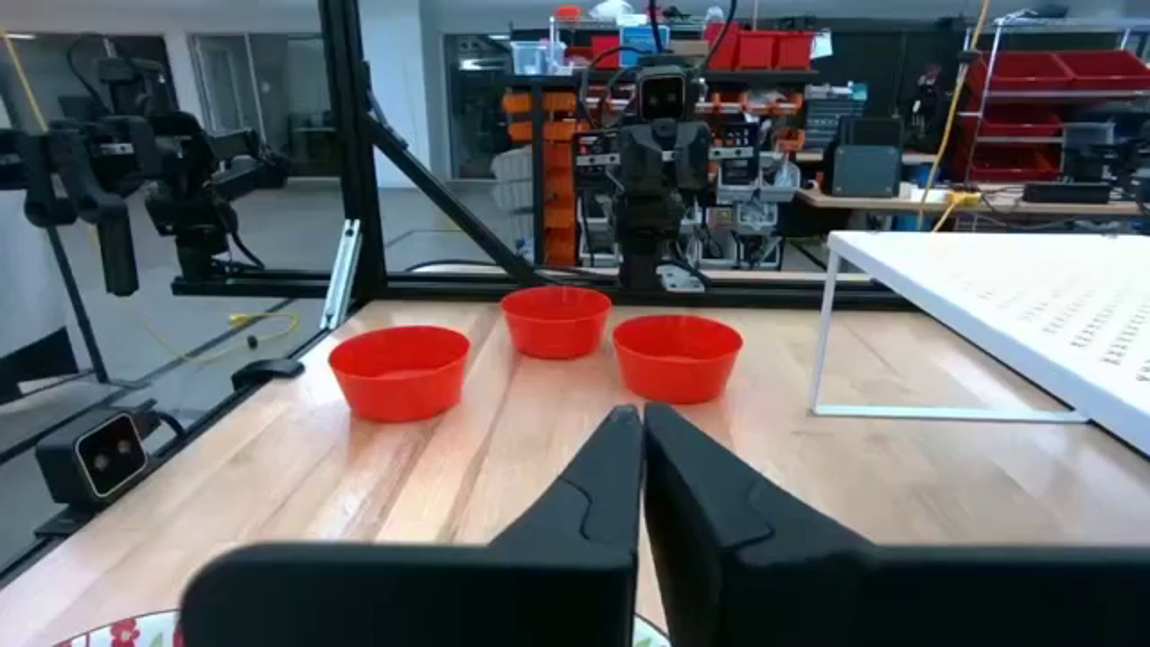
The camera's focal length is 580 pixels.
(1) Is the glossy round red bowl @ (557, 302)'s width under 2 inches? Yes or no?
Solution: no
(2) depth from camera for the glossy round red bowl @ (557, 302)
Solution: The glossy round red bowl @ (557, 302) appears at a camera distance of 26.7 inches.
